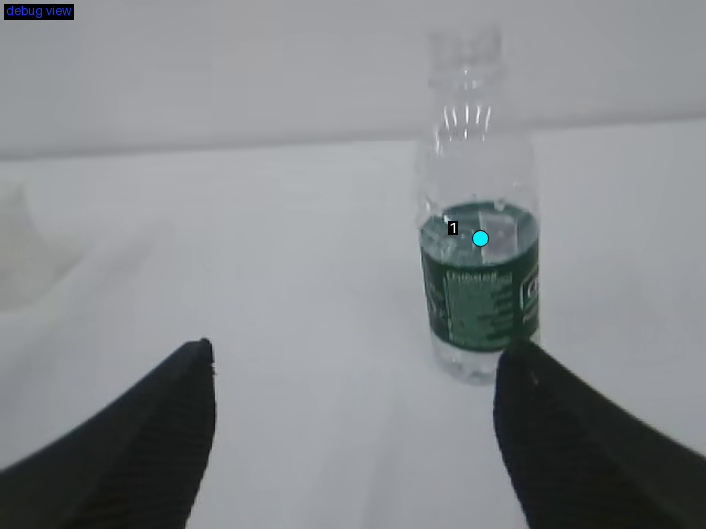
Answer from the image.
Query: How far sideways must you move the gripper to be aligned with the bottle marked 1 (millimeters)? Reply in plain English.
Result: With respect to the gripper tips, the lateral displacement of the bottle marked 1 is 64 millimeters to the right.
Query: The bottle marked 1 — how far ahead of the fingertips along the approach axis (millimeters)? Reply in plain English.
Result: The fingertips would draw even with the bottle marked 1 after a forward move of 134 millimeters.
